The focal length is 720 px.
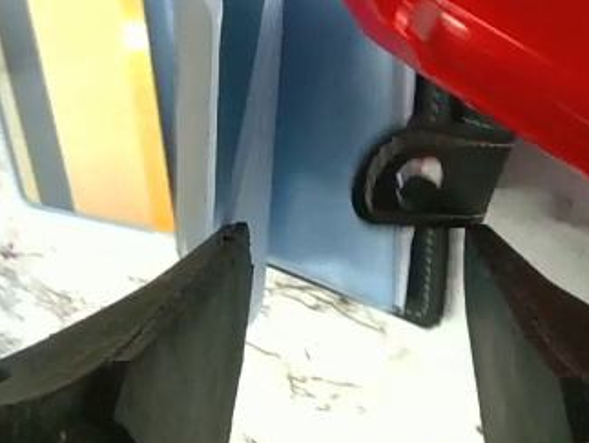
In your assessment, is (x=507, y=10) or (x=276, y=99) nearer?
(x=507, y=10)

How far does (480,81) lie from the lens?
0.10 metres

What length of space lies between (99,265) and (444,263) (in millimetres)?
150

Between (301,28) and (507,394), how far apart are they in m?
0.10

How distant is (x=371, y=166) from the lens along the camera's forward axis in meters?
0.14

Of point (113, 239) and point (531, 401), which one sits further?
point (113, 239)

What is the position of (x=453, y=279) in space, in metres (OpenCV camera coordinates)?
(0.040, 0.014, 0.178)

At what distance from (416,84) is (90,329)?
85mm

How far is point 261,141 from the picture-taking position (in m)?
0.17

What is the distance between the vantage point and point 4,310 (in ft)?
1.14

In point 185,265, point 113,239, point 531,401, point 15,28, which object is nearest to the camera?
point 531,401

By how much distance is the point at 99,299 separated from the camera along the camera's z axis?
0.953ft

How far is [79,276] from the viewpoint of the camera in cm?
29.1

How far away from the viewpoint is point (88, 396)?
7.4 cm

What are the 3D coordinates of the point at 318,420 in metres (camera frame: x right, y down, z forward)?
(0.009, 0.065, 0.245)

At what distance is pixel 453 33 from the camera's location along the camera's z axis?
0.10 meters

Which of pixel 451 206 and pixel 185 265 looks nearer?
pixel 185 265

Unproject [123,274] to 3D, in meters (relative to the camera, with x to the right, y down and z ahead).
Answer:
(-0.061, 0.018, 0.271)

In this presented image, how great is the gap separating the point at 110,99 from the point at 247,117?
2.00 inches

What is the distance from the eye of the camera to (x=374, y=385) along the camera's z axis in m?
0.22

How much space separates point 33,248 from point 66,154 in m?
0.10

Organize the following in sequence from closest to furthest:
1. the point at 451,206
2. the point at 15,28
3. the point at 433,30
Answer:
the point at 433,30
the point at 451,206
the point at 15,28

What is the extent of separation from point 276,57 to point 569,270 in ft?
0.27
